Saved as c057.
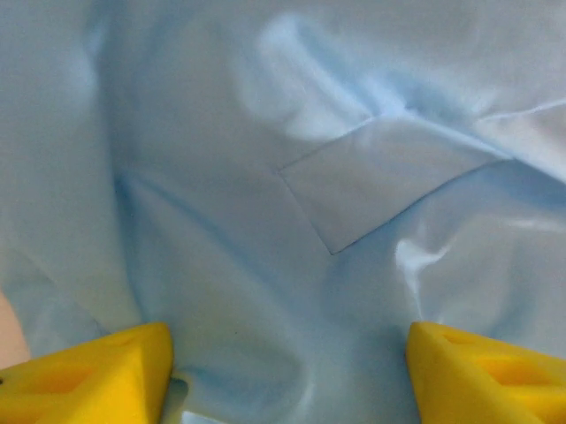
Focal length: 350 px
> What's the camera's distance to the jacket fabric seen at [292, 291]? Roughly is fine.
4 inches
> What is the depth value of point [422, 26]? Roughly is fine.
4 inches
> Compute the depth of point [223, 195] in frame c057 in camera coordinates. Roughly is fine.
4 inches
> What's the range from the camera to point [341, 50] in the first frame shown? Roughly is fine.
4 inches
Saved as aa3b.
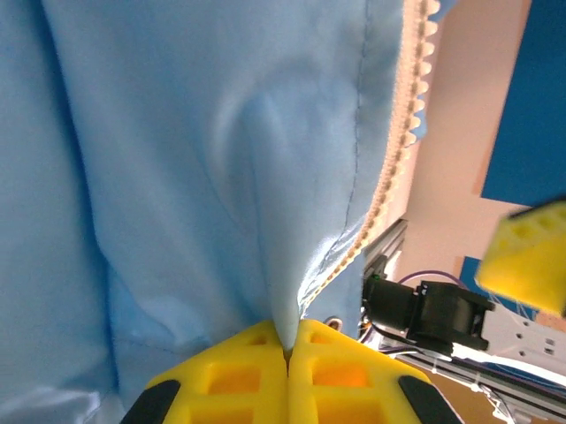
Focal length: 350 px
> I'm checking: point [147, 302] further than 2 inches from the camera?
Yep
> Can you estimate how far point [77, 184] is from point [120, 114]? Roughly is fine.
1 inch
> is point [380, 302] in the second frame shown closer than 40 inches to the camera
Yep
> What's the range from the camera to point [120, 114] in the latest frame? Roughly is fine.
3 inches
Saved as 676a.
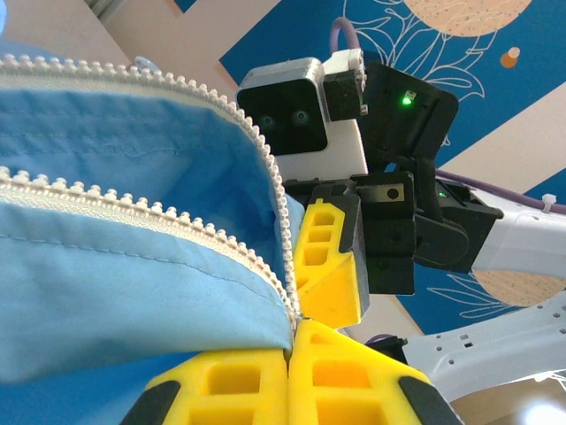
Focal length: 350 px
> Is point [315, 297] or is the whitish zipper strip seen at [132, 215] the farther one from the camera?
Point [315, 297]
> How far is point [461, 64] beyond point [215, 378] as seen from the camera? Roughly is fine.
20 inches
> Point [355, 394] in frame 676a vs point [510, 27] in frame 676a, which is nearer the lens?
Point [355, 394] in frame 676a
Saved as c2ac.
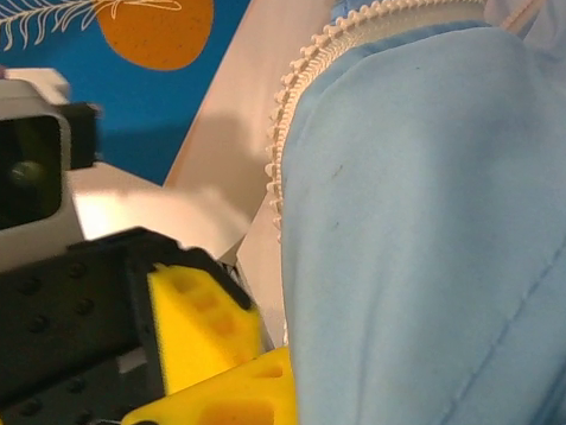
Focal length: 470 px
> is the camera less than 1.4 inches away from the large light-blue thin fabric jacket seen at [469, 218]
Nope
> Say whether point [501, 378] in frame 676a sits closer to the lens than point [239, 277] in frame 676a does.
Nope
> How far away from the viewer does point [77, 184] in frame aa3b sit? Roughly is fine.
3 inches
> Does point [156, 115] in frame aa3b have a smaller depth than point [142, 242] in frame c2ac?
Yep
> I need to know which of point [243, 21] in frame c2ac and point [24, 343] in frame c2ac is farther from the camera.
Point [243, 21] in frame c2ac
